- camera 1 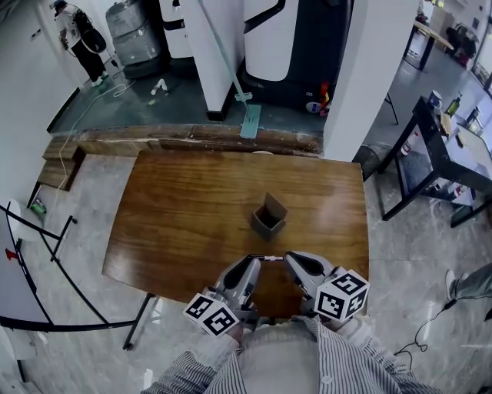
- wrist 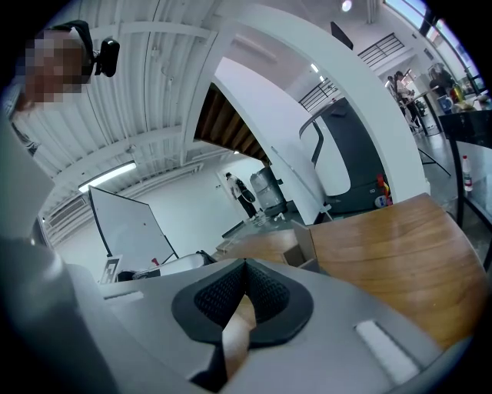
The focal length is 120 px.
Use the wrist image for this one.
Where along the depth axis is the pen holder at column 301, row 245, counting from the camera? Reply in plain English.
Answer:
About 25 centimetres from the camera.
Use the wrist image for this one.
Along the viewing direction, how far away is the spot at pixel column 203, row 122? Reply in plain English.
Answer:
Somewhere near 198 centimetres.
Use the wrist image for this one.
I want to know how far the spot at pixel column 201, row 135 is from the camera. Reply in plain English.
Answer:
The camera is 226 centimetres from the spot at pixel column 201, row 135.
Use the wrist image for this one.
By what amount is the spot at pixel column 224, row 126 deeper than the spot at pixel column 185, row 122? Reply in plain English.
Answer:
Something like 57 centimetres.
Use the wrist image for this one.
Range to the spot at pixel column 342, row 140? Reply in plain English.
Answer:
It's about 77 centimetres away.
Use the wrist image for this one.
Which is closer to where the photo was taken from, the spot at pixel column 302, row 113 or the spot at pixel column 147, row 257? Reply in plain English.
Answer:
I'd say the spot at pixel column 147, row 257.
